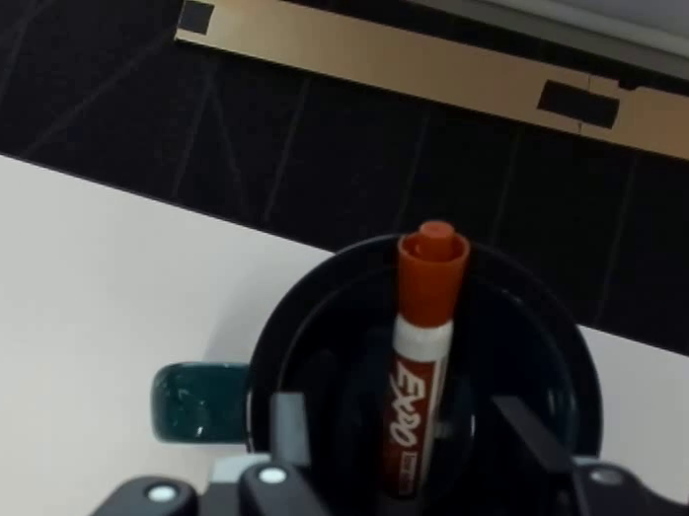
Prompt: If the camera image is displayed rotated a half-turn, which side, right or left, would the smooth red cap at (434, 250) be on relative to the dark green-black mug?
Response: left

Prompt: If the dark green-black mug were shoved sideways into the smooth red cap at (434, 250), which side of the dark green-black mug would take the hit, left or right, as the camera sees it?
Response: right

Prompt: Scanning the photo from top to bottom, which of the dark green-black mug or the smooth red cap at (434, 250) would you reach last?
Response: the dark green-black mug

